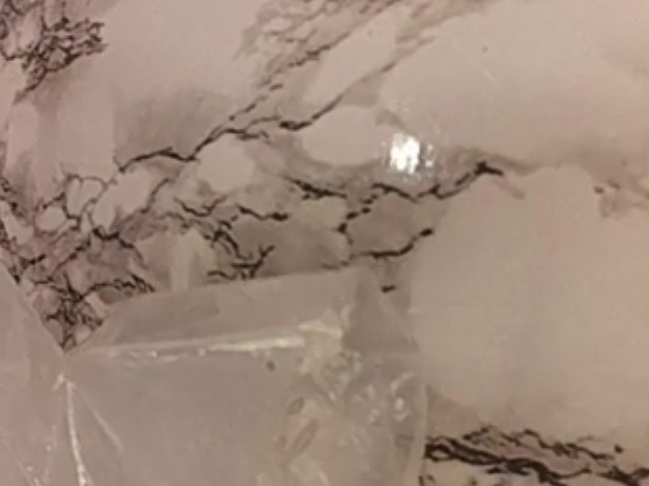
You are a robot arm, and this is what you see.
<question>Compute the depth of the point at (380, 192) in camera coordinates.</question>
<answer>13.8 centimeters.</answer>
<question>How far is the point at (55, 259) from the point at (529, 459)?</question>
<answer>17.4 centimeters.</answer>
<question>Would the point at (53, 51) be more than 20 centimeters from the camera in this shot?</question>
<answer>Yes.</answer>
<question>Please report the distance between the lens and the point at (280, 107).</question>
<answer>16.0 centimeters.</answer>
